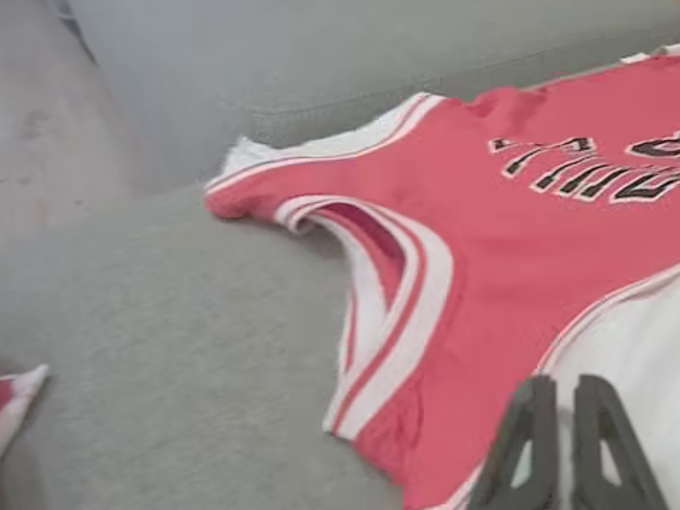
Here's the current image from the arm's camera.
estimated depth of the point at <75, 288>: 0.359 metres
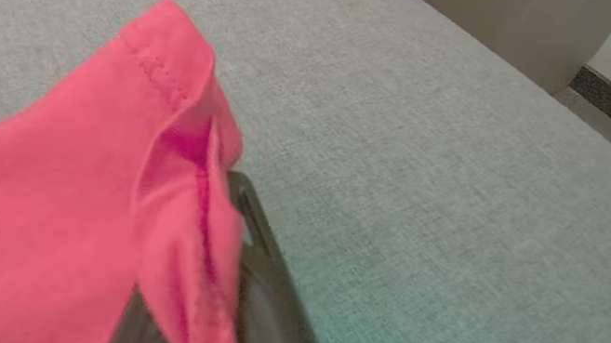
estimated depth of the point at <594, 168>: 0.204 metres
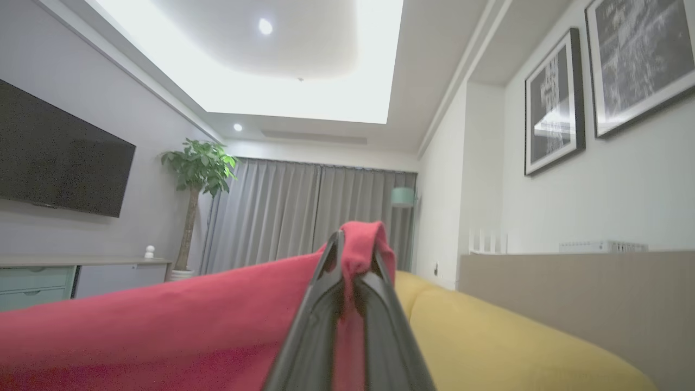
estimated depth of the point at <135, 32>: 2.298 metres
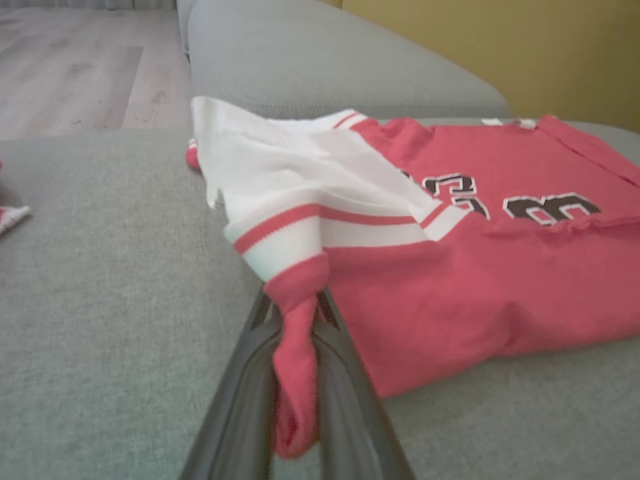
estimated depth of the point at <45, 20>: 2.082 metres
